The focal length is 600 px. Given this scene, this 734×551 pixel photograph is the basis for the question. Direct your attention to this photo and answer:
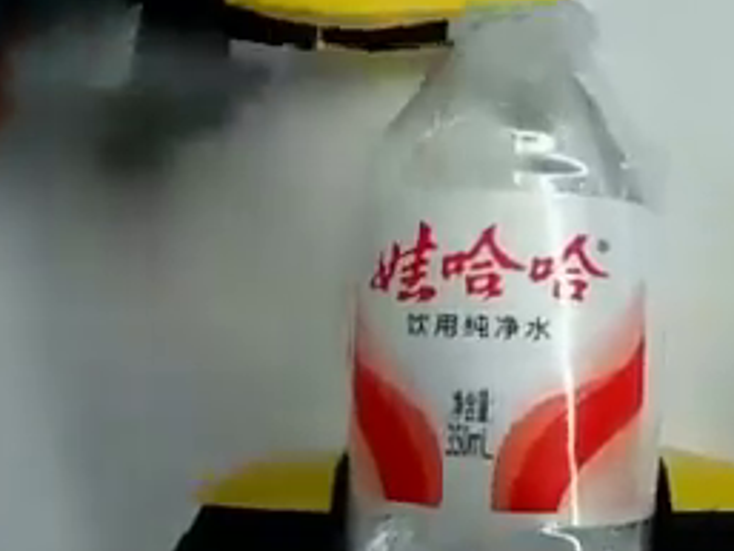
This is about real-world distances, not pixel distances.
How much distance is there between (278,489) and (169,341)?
2.95 inches

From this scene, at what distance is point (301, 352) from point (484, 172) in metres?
0.079

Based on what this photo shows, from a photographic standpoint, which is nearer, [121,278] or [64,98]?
[121,278]

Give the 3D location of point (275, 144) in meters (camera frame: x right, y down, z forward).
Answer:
(-0.026, -0.036, 0.164)

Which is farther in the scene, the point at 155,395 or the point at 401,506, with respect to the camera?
the point at 155,395

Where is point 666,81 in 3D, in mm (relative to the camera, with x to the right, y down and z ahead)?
(81, -53, 144)

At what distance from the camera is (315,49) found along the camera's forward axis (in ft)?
0.558

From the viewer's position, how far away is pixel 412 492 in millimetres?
80

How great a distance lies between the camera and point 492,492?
0.076 meters

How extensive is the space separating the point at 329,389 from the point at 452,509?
6.9 centimetres

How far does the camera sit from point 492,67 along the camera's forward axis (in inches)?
3.55

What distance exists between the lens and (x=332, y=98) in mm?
164

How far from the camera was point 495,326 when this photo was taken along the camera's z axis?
0.079 m

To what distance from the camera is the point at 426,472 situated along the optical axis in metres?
0.080

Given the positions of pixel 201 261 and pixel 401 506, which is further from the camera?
pixel 201 261

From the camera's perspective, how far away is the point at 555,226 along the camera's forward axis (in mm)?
79
